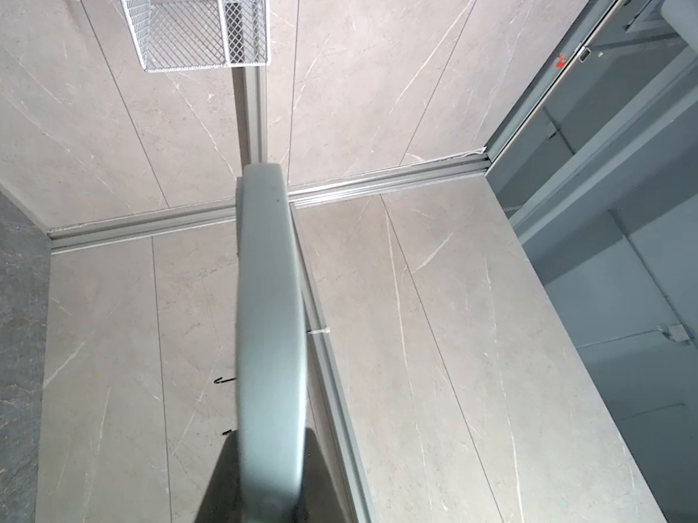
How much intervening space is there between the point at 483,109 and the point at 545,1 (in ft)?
0.68

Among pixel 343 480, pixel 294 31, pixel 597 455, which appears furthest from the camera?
pixel 597 455

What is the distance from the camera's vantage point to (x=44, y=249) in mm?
617

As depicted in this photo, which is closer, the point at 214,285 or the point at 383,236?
the point at 214,285

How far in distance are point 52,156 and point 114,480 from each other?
1.633ft

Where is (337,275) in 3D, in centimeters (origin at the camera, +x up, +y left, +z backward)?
(-2.4, 3.0, -79.9)

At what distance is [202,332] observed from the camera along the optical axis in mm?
705

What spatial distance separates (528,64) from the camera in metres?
0.73

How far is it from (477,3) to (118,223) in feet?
2.33

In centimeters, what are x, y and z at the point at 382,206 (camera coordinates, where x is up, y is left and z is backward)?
(11.6, -6.5, -88.3)

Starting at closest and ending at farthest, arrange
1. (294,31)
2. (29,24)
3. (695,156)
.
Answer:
(29,24) < (294,31) < (695,156)

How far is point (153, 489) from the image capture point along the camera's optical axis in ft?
1.97

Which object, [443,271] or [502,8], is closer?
[502,8]

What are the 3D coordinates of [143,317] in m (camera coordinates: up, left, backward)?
(-0.100, 0.393, -0.692)

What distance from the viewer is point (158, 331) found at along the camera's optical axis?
2.259 feet

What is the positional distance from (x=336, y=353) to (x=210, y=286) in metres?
0.27

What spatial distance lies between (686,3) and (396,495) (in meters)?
1.92

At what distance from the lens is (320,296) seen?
774 millimetres

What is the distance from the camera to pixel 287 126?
656mm

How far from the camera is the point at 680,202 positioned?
275.3 centimetres

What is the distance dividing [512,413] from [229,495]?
776 millimetres

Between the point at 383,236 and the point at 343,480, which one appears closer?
the point at 343,480

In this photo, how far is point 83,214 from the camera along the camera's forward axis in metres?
0.67
